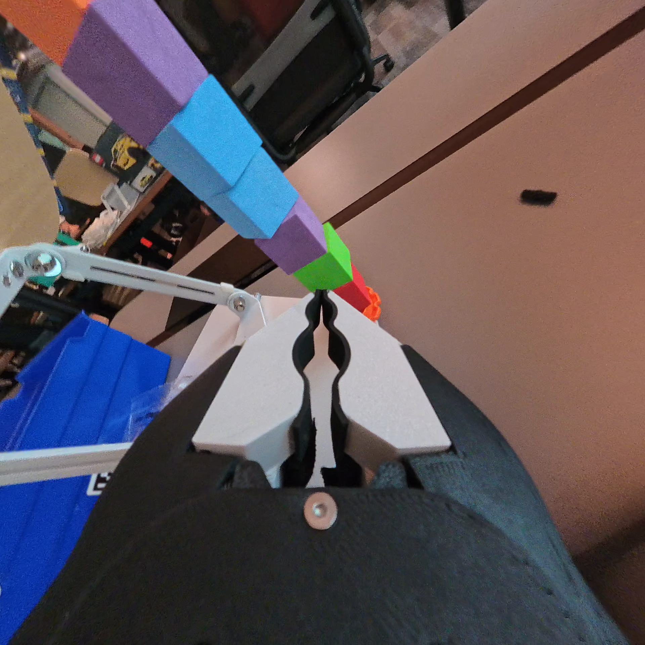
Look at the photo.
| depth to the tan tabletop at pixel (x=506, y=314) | 5.5 inches |
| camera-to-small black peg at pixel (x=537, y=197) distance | 5.9 inches |
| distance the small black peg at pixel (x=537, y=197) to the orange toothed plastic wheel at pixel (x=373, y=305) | 4.2 inches |
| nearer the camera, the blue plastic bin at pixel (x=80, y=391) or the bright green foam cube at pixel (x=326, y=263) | the bright green foam cube |
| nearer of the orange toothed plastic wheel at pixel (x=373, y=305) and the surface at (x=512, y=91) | the orange toothed plastic wheel at pixel (x=373, y=305) |
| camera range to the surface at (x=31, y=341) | 74.5 inches |
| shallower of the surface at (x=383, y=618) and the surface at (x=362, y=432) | the surface at (x=383, y=618) |
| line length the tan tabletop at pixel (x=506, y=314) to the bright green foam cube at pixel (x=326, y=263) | 3.8 inches |
